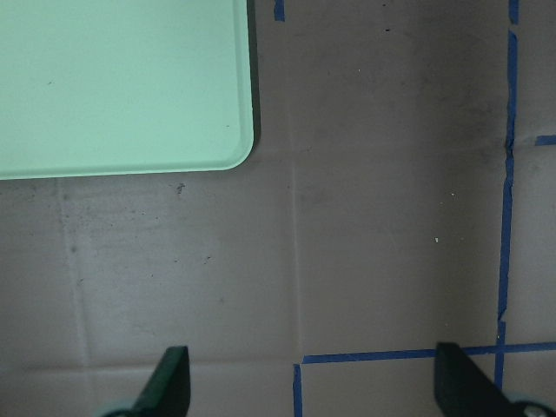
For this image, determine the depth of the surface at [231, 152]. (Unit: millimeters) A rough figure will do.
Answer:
425 millimetres
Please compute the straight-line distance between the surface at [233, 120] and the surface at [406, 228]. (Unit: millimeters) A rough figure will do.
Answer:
220 millimetres
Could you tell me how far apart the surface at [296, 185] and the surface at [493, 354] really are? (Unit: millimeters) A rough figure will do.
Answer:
307 millimetres
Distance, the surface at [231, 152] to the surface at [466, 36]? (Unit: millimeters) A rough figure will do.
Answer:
266 millimetres
